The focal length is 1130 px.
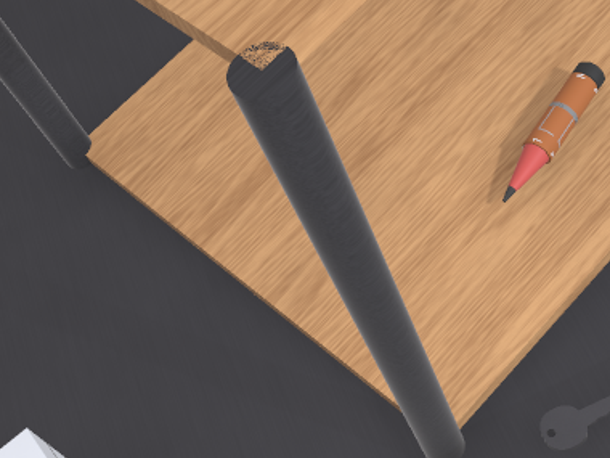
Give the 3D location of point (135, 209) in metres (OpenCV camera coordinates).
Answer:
(-0.091, -0.010, 0.620)

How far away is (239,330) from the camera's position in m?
0.560

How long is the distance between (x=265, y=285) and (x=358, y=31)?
0.163 meters

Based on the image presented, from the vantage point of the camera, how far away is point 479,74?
593mm

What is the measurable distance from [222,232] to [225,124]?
0.230 feet

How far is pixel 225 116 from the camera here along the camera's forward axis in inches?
24.66

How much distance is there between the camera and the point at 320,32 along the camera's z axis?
0.968 feet

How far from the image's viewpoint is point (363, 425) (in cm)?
51.4

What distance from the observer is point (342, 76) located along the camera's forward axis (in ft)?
2.029

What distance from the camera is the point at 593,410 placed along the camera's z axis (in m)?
0.483

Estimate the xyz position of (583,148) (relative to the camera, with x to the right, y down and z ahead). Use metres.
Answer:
(0.137, -0.040, 0.550)

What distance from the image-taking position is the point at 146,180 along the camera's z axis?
618 millimetres
